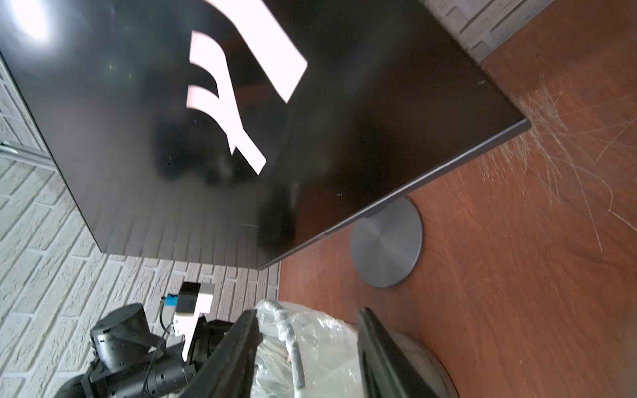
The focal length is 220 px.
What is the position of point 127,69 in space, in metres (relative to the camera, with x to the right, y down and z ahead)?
(-0.117, -0.076, 0.144)

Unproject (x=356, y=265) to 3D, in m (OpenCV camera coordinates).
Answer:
(0.117, 0.158, 0.539)

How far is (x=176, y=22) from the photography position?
4.83 inches

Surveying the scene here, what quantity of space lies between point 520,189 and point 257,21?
1.238 ft

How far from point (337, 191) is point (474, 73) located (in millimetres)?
161

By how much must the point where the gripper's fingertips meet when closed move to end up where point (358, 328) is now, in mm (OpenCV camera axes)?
(21, 2, 0)

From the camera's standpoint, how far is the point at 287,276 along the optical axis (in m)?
0.855

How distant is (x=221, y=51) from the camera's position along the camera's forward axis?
0.136 metres

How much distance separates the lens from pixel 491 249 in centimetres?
31.6

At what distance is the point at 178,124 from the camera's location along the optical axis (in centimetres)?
18.3

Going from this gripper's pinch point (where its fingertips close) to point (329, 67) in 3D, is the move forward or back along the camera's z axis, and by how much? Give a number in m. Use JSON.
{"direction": "forward", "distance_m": 0.049}

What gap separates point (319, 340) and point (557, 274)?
28.1cm

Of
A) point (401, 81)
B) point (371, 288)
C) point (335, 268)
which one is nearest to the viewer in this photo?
point (401, 81)

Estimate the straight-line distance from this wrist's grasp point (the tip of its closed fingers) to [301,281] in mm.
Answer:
694

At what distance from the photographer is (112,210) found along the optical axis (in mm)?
302

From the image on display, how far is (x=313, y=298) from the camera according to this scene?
0.666 m

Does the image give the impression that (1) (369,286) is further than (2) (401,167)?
Yes

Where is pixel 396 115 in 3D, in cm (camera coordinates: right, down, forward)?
(6.9, -5.9, 17.6)

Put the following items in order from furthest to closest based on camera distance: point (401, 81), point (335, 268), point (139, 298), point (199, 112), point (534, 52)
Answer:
point (139, 298) → point (335, 268) → point (534, 52) → point (199, 112) → point (401, 81)

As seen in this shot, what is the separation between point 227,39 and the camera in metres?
0.130

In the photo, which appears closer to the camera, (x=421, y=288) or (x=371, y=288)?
(x=421, y=288)

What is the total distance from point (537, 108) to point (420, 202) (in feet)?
0.672

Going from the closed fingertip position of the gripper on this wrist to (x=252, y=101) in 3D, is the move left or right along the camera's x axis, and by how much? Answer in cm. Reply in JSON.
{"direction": "left", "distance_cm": 4.2}

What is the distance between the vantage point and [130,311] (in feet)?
1.044

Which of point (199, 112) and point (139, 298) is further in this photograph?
point (139, 298)

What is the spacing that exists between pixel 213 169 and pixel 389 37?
0.189 metres

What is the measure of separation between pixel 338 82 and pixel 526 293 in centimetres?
33.2
